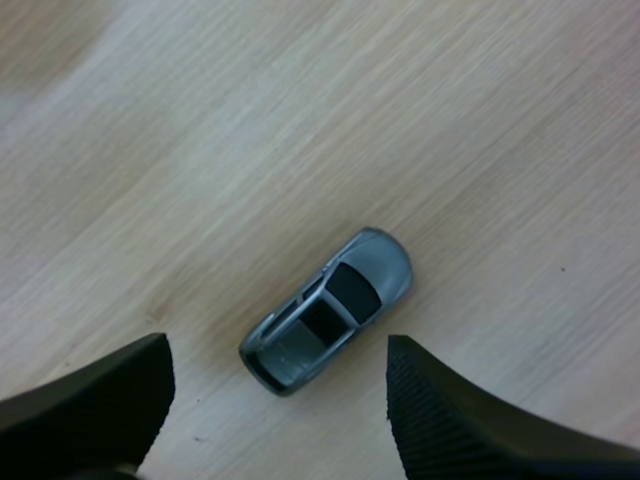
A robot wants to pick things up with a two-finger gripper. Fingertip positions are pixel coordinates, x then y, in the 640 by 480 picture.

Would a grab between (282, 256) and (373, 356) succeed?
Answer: Yes

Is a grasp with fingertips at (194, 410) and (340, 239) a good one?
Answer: No

